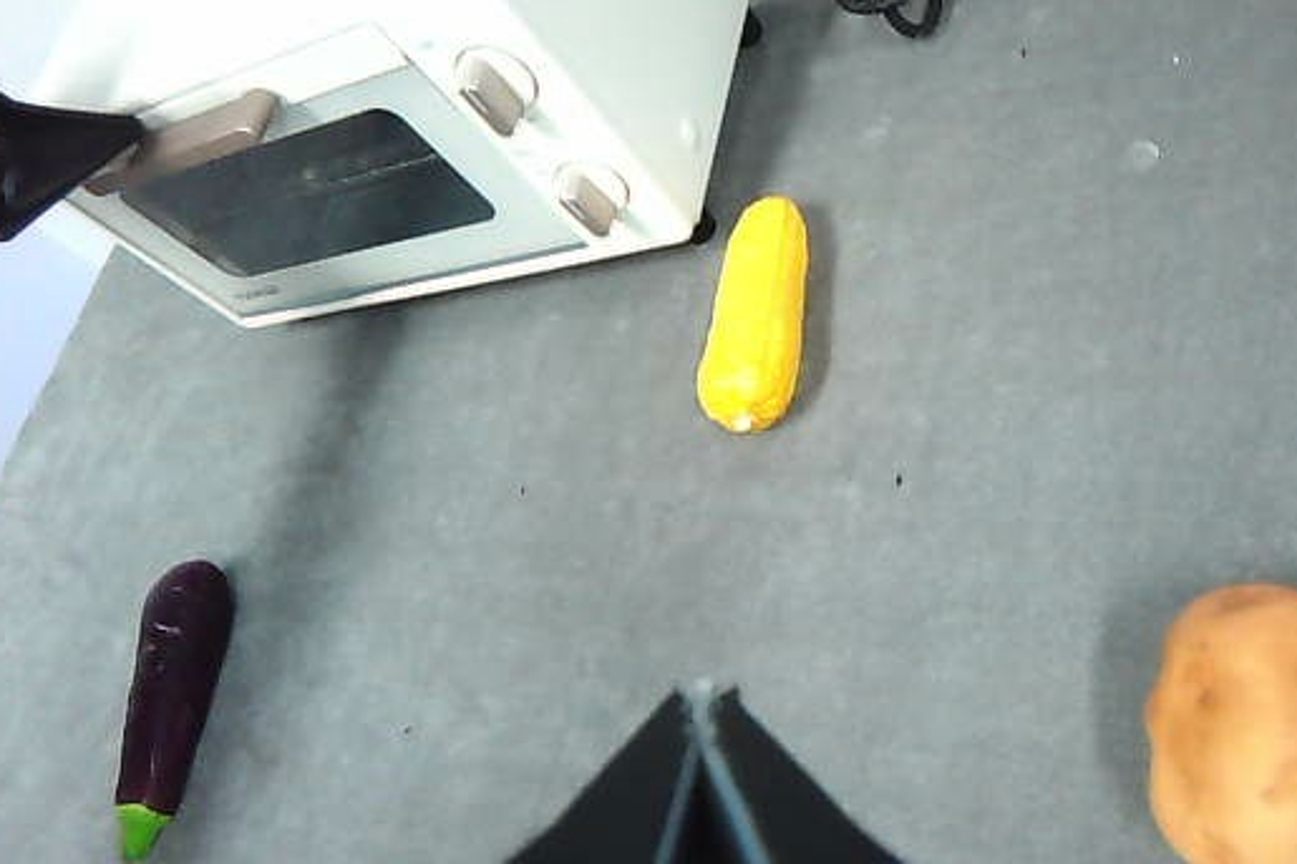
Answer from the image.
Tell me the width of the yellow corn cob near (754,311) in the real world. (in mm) around 43 millimeters
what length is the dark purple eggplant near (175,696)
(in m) around 0.163 meters
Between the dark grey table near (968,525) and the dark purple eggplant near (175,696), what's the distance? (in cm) around 44.6 centimeters
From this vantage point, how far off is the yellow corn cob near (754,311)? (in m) around 0.526 meters
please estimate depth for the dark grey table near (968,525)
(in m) around 0.466 meters
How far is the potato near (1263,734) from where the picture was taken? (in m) around 0.325 meters
